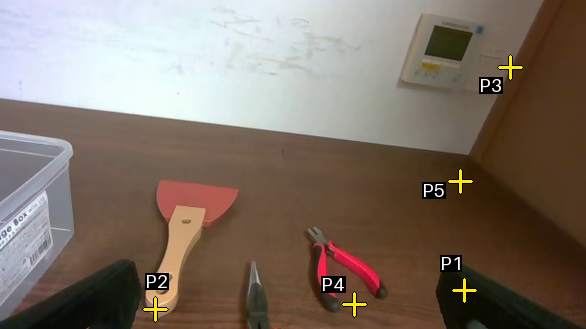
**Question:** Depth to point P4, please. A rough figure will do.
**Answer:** Roughly 0.31 m

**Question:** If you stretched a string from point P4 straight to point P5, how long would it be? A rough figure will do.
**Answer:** Roughly 0.41 m

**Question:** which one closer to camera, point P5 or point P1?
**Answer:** Point P1

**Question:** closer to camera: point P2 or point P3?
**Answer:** Point P2

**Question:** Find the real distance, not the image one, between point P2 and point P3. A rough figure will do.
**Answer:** Roughly 0.75 m

